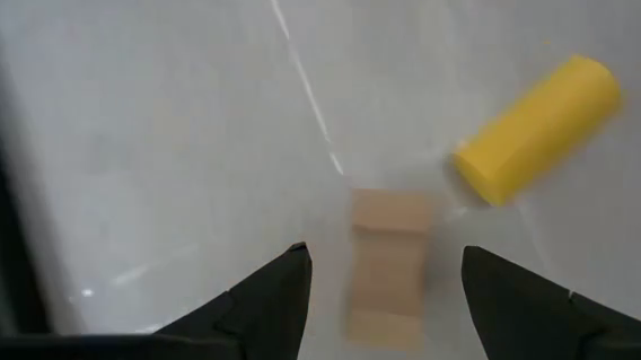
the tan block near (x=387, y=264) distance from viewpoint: 14.6 centimetres
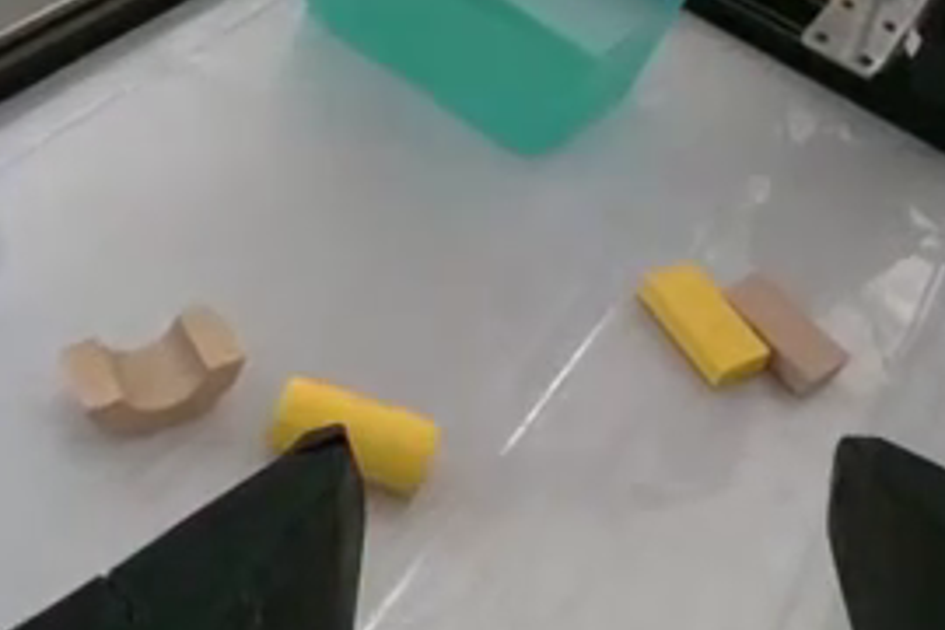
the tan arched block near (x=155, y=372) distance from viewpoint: 42.8 centimetres
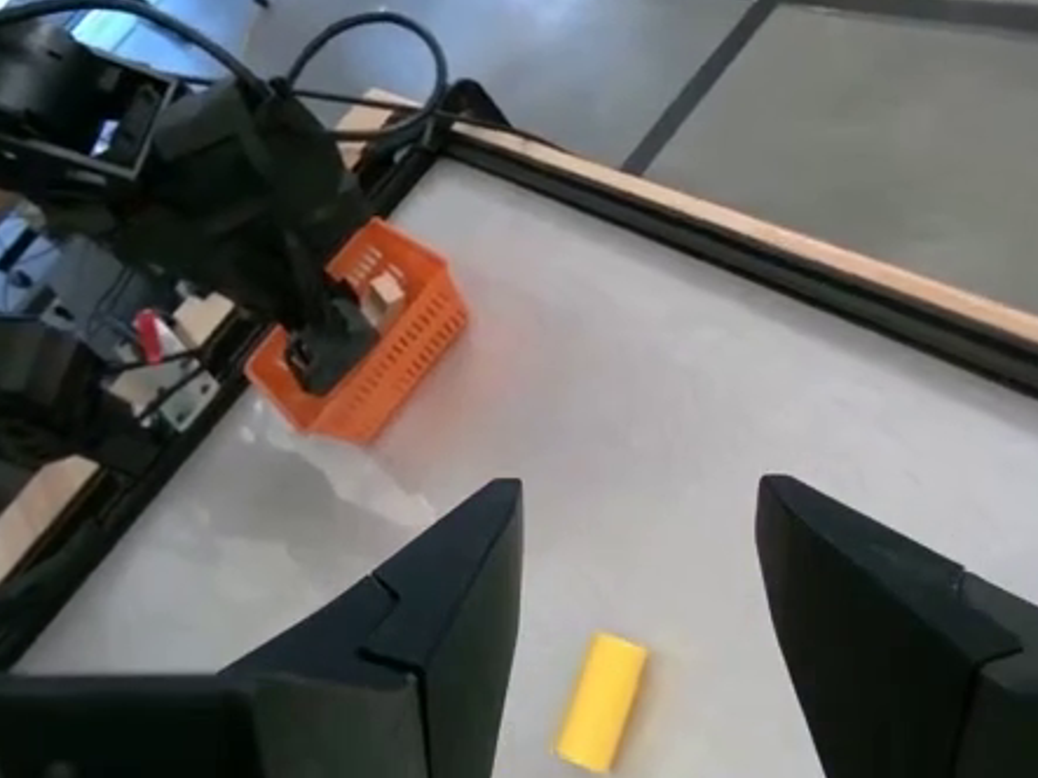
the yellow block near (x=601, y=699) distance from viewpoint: 37.7 centimetres
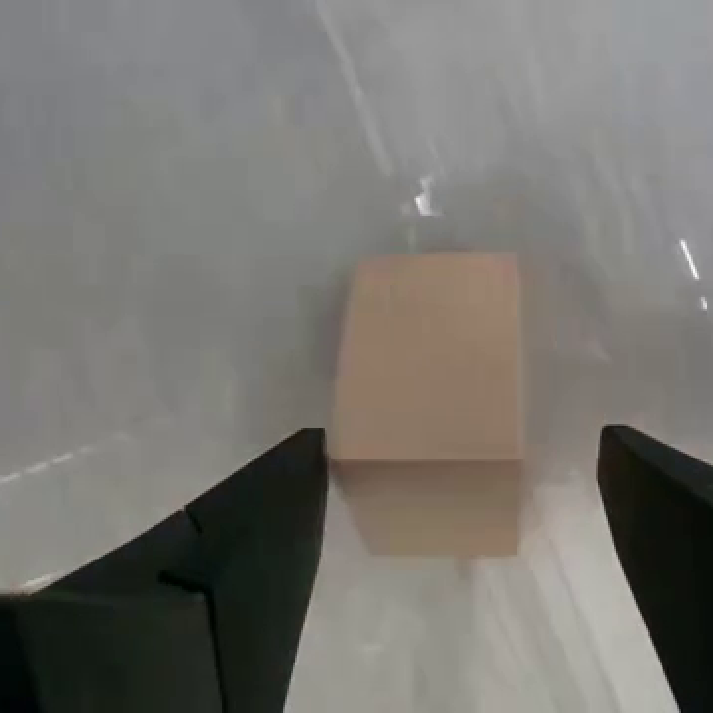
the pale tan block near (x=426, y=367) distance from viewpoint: 10.7 centimetres
